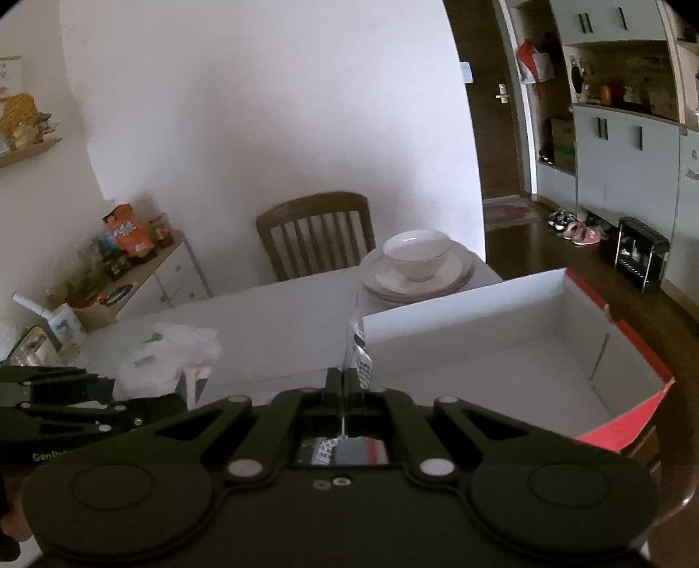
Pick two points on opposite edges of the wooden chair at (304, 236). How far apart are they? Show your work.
True size ≈ 45.8 cm
Endpoints: (262, 245), (372, 223)
Apparent size = sqrt((372 - 262)^2 + (245 - 223)^2) = 112 px
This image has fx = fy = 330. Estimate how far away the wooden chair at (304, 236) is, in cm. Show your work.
Distance = focal length * true size / apparent size = 330 * 45.8 / 112 = 134.9 cm
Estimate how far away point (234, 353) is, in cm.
56.0
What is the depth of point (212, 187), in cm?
123.2
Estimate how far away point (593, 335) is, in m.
0.297
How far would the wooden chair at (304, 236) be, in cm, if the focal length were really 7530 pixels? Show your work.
Distance = focal length * true size / apparent size = 7530 * 45.8 / 112 = 3079.2 cm
